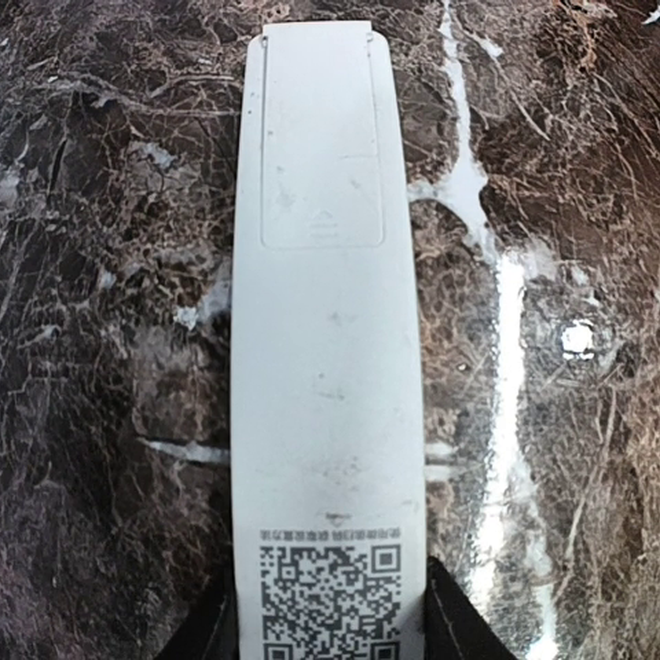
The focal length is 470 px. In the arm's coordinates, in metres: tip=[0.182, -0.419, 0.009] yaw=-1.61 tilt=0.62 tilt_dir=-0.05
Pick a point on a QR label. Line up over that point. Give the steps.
QR label: pixel (330, 597)
Where the gripper would land: (332, 576)
Error right in the picture ~ -0.001 m
Error up in the picture ~ 0.003 m
Picture right, in the arm's axes = (cos(yaw), sin(yaw)) = (cos(-1.61), sin(-1.61)) = (-0.039, -0.999)
Picture up, in the arm's axes = (-sin(yaw), cos(yaw)) = (0.999, -0.039)
Move = error right * picture right + error up * picture up = -0.001 * (-0.039, -0.999) + 0.003 * (0.999, -0.039) = (0.003, 0.001) m
Target = tip + move = (0.182, -0.419) + (0.003, 0.001) = (0.185, -0.418) m
Length of the move = sqrt(0.003**2 + 0.001**2) = 0.003 m
Lined up to begin with (within 0.02 m)? 0.003 < 0.02, so yes
